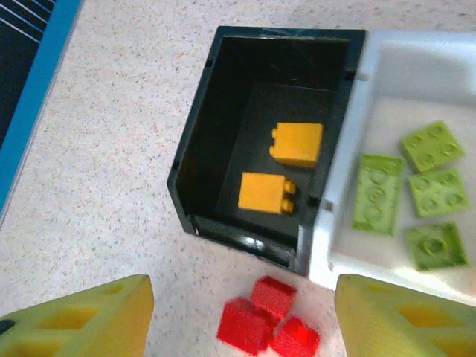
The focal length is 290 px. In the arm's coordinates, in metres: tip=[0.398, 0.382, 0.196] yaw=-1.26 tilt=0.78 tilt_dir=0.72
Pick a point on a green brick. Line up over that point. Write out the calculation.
Green brick: pixel (377, 196)
Going straight down, the gripper lands at: (308, 269)
Offset right in the image ~ 0.053 m
Offset up in the image ~ 0.055 m
Image right, in the arm's axes = (cos(yaw), sin(yaw)) = (cos(-1.26), sin(-1.26)) = (0.306, -0.952)
Image up, in the arm's axes = (-sin(yaw), cos(yaw)) = (0.952, 0.306)
Move = offset right * image right + offset up * image up = 0.053 * (0.306, -0.952) + 0.055 * (0.952, 0.306) = (0.069, -0.034) m
New position = tip + move = (0.398, 0.382) + (0.069, -0.034) = (0.467, 0.348) m
Length of the move = sqrt(0.069**2 + (-0.034)**2) = 0.077 m
Lined up already (within 0.02 m)? 0.077 >= 0.02, so no
